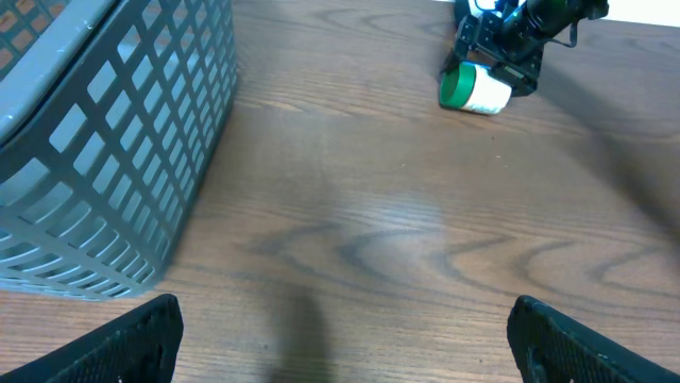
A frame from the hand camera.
straight-line distance the surface at [60, 332] to the surface at [182, 282]	0.12 meters
straight-line distance the surface at [591, 103] to the surface at [405, 277]	0.47 meters
straight-line distance the surface at [172, 169] to the surface at [564, 179]	0.51 meters
camera proximity the surface at [591, 103] vs the surface at [240, 338]	The surface at [240, 338]
front-most of the surface at [564, 179], the surface at [172, 169]	The surface at [172, 169]
